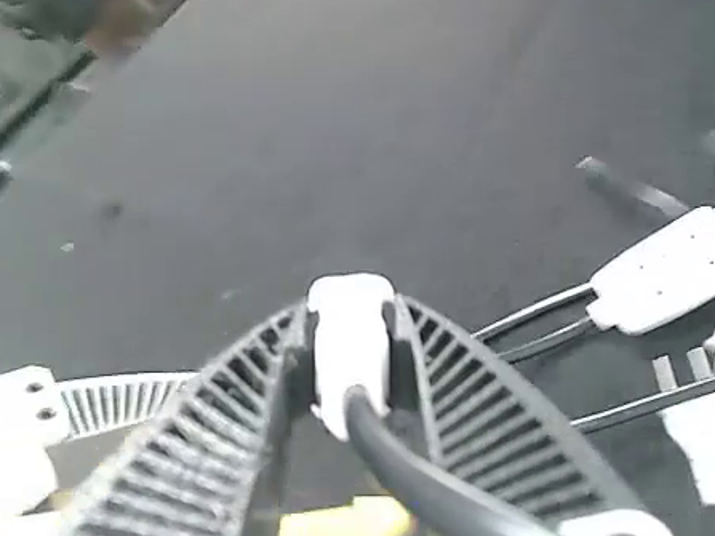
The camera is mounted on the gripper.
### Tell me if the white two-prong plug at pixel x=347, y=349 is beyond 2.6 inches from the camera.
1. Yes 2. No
1

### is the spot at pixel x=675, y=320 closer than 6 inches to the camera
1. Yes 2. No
2

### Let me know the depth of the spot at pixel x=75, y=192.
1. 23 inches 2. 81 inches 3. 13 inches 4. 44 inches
1

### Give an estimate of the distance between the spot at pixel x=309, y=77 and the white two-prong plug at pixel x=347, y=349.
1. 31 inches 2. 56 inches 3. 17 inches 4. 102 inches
3

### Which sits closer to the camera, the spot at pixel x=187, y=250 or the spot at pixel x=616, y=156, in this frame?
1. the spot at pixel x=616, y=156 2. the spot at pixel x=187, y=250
1

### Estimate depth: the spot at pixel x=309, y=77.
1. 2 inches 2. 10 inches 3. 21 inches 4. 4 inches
3

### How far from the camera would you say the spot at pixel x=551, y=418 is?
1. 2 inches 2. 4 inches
2

